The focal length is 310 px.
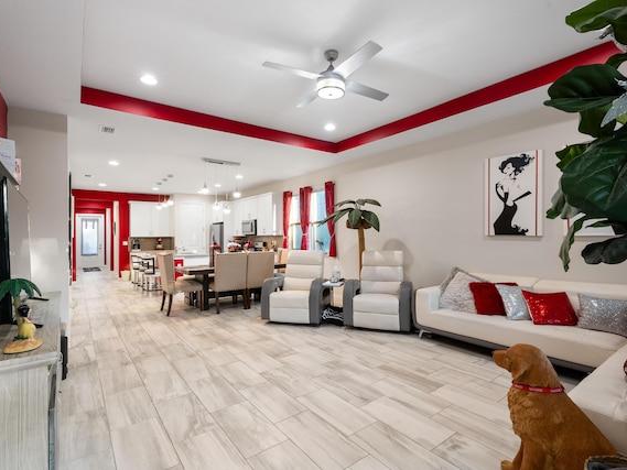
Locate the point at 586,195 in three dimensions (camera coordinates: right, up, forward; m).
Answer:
(0.71, 0.10, 0.83)

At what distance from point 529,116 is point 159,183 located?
7.64 meters

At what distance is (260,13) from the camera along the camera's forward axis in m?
2.15

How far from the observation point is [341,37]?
95.7 inches

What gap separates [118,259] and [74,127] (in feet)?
22.3

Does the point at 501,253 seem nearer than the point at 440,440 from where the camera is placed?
No

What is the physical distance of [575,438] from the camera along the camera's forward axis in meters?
1.28

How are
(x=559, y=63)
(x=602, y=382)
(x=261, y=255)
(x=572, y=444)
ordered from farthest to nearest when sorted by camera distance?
(x=261, y=255), (x=559, y=63), (x=602, y=382), (x=572, y=444)

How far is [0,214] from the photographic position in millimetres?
1674

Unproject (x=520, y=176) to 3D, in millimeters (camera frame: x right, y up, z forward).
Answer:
(2318, 654, 3557)

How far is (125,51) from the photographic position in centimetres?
253

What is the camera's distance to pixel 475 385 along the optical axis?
8.24 ft

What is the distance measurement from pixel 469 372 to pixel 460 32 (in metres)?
2.77

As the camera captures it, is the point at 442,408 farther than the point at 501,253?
No

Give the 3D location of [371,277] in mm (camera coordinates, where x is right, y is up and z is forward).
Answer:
(801, -592, 4347)

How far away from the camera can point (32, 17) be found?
1891 mm

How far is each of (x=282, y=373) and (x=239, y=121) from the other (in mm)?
3094

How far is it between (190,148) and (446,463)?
4.75m

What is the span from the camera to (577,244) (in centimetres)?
321

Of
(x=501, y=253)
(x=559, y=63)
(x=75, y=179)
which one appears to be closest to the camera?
(x=559, y=63)

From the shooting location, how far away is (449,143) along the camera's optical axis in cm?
425

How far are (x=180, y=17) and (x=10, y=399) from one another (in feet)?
7.78
